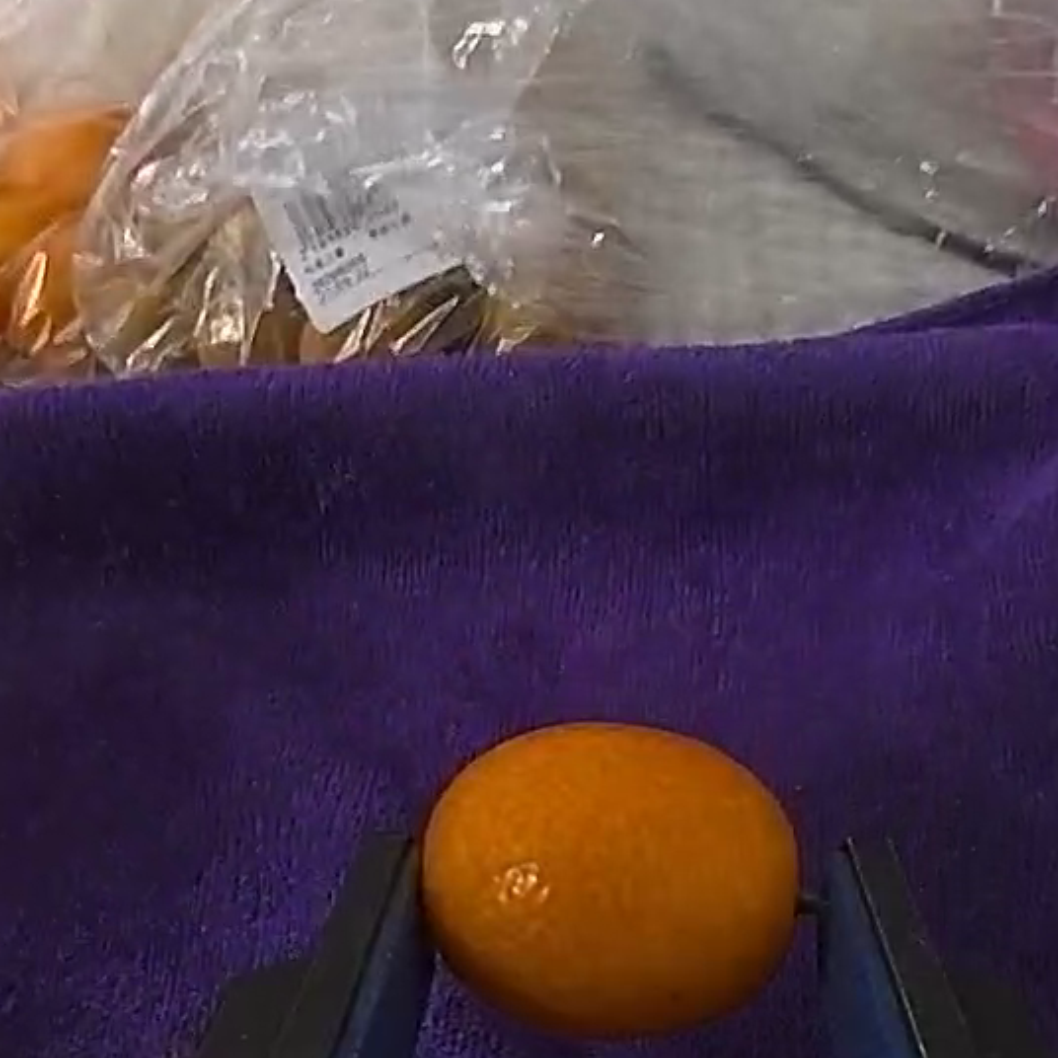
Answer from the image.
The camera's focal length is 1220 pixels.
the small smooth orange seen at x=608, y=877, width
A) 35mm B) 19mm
A) 35mm
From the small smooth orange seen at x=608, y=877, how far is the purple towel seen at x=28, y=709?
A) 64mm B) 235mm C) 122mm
C) 122mm
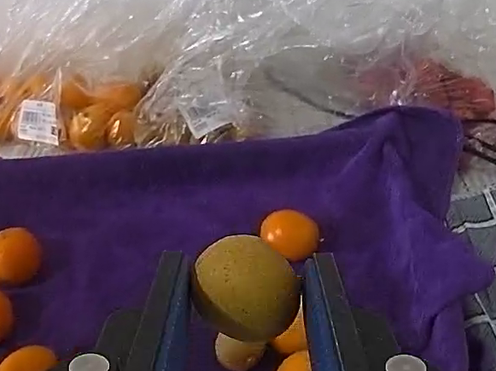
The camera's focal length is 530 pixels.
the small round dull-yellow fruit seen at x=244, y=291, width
25mm
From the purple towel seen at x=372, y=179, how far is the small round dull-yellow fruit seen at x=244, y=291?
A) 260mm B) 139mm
A) 260mm
